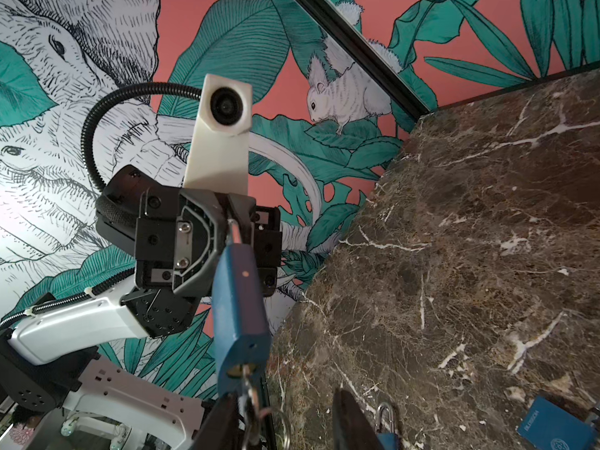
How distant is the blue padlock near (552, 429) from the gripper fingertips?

About 25.8 cm.

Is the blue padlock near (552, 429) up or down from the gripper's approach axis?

Down.

